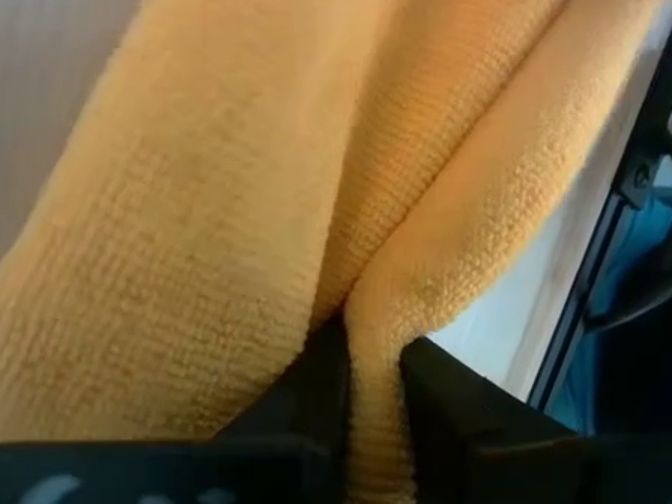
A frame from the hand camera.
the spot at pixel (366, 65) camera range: 0.104 m.
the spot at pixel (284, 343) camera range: 0.090 m.
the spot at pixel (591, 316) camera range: 0.233 m.
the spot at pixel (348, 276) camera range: 0.100 m.
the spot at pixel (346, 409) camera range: 0.074 m.
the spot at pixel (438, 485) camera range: 0.067 m.
